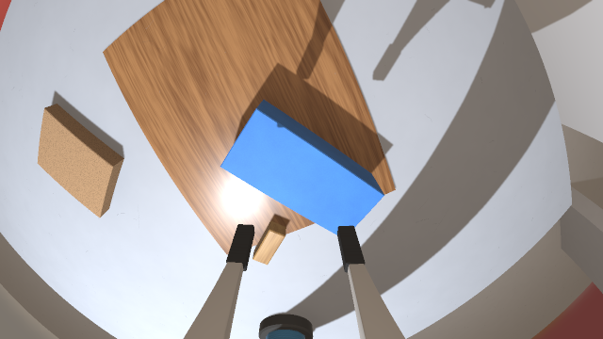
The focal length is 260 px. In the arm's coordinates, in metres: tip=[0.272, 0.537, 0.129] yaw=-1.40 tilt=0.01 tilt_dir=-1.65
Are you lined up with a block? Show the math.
Block: pixel (301, 170)
Spot straight below the gripper: (295, 180)
Offset right in the picture: about 0.005 m
Offset up in the picture: about 0.009 m
Picture right, in the arm's axes = (cos(yaw), sin(yaw)) = (cos(-1.40), sin(-1.40)) = (0.170, -0.985)
Picture up, in the arm's axes = (-sin(yaw), cos(yaw)) = (0.985, 0.170)
Move = offset right * picture right + offset up * picture up = 0.005 * (0.170, -0.985) + 0.009 * (0.985, 0.170) = (0.010, -0.003) m
New position = tip + move = (0.272, 0.537) + (0.010, -0.003) = (0.282, 0.534) m
Length of the move = sqrt(0.010^2 + (-0.003)^2) = 0.010 m
Lined up (within 0.02 m)? 0.010 < 0.02, so yes
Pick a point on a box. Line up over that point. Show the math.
Box: pixel (78, 160)
Spot straight below the gripper: (295, 180)
Offset right in the picture: about -0.259 m
Offset up in the picture: about 0.007 m
Picture right, in the arm's axes = (cos(yaw), sin(yaw)) = (cos(-1.40), sin(-1.40)) = (0.170, -0.985)
Picture up, in the arm's axes = (-sin(yaw), cos(yaw)) = (0.985, 0.170)
Move = offset right * picture right + offset up * picture up = -0.259 * (0.170, -0.985) + 0.007 * (0.985, 0.170) = (-0.037, 0.256) m
New position = tip + move = (0.272, 0.537) + (-0.037, 0.256) = (0.235, 0.793) m
Length of the move = sqrt((-0.037)^2 + 0.256^2) = 0.259 m
Already lined up (within 0.02 m)? 0.259 >= 0.02, so no
